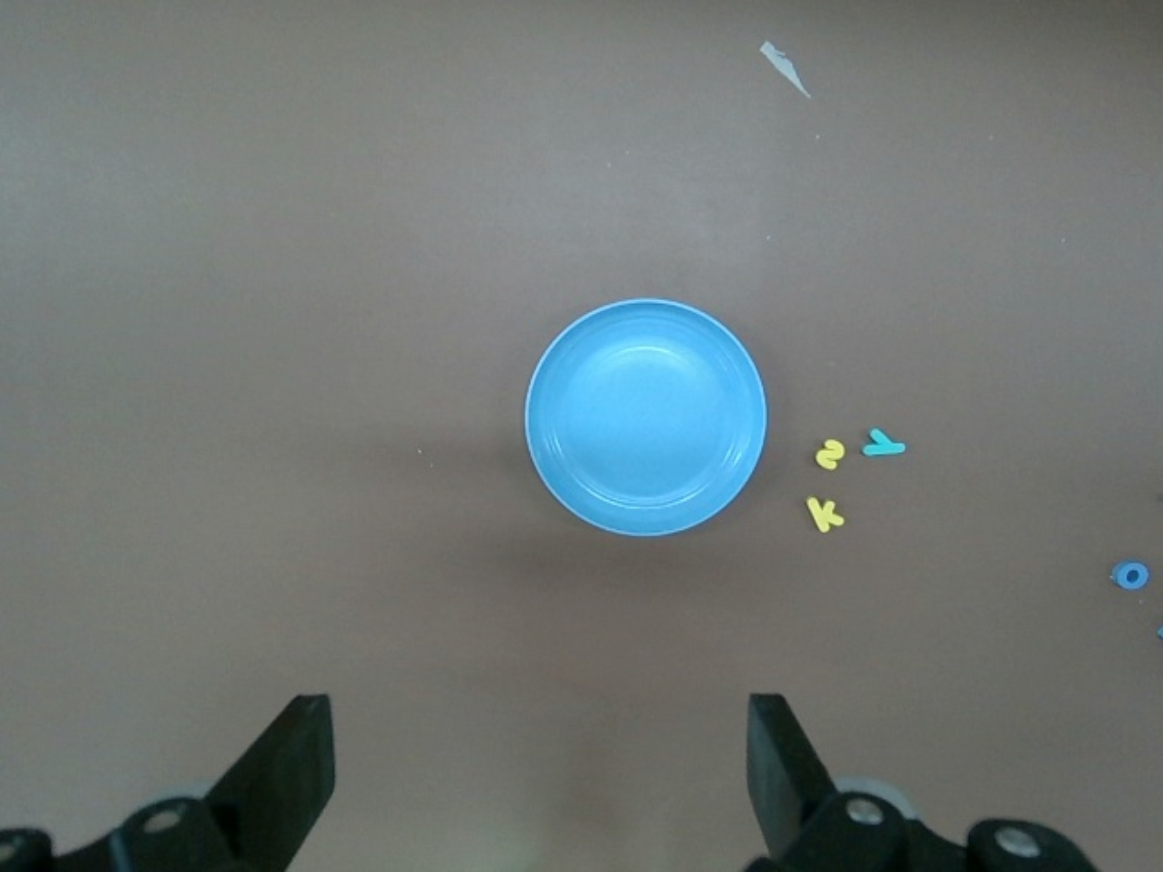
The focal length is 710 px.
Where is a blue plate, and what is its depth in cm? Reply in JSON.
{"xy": [646, 416], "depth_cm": 59.7}
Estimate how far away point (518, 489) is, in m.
0.62
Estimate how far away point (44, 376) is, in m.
0.62
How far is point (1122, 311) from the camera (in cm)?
57.0
